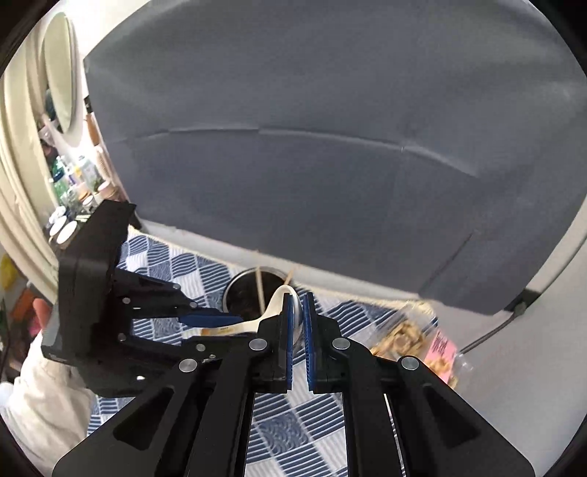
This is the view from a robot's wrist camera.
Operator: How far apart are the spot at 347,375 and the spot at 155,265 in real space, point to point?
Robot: 617 mm
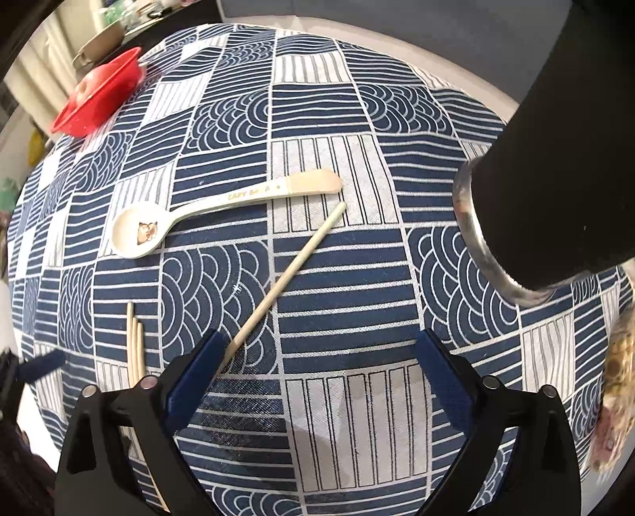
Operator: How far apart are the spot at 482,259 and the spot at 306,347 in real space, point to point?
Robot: 114 mm
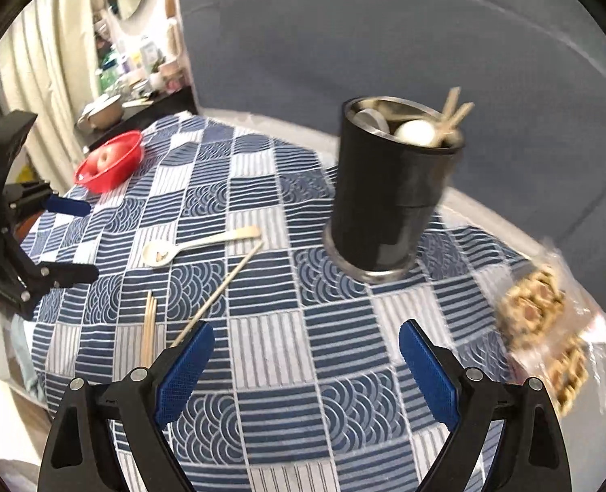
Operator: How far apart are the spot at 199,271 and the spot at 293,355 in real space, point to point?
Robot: 144 mm
